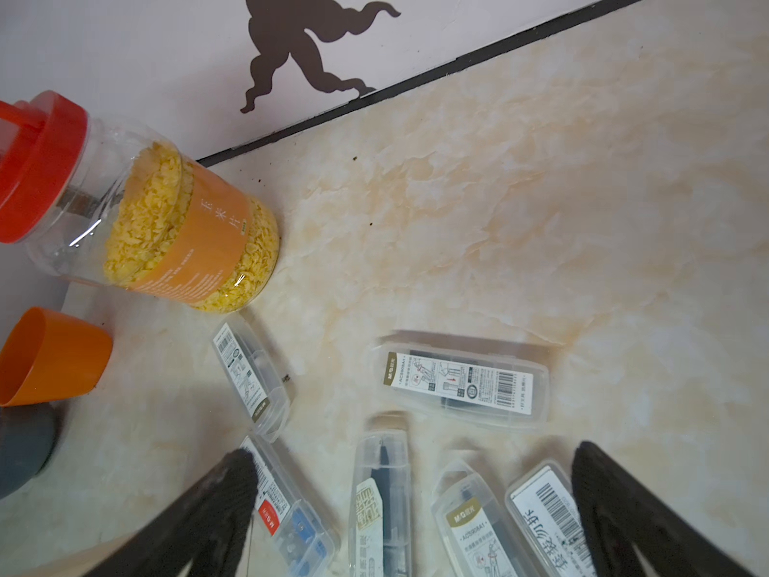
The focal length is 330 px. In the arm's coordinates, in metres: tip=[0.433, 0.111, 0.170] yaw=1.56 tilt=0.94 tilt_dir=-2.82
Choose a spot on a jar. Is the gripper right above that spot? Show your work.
Jar: pixel (81, 187)
Going straight down, the gripper lands at: (508, 447)
Offset right in the image ≈ -0.257 m
Offset up in the image ≈ 0.158 m
Image right, in the arm's axes = (cos(yaw), sin(yaw)) = (cos(1.56), sin(1.56)) = (0.011, 1.000)
Image up, in the arm's axes = (-sin(yaw), cos(yaw)) = (-1.000, 0.011)
Move = offset right × image right + offset up × image up = -0.257 × (0.011, 1.000) + 0.158 × (-1.000, 0.011) = (-0.161, -0.255) m
Target = tip + move = (0.433, 0.111) + (-0.161, -0.255) = (0.272, -0.144) m
Length of the move = √((-0.161)² + (-0.255)²) = 0.302 m
Lined up (within 0.02 m)? 0.302 ≥ 0.02, so no
